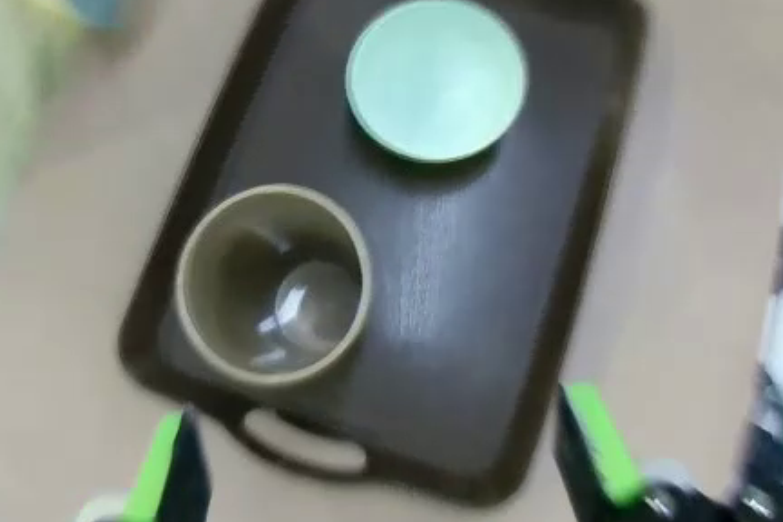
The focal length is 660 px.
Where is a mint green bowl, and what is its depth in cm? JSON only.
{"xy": [437, 69], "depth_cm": 43.5}
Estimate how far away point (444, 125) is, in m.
0.427
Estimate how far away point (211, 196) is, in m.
0.467
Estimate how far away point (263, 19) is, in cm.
48.5
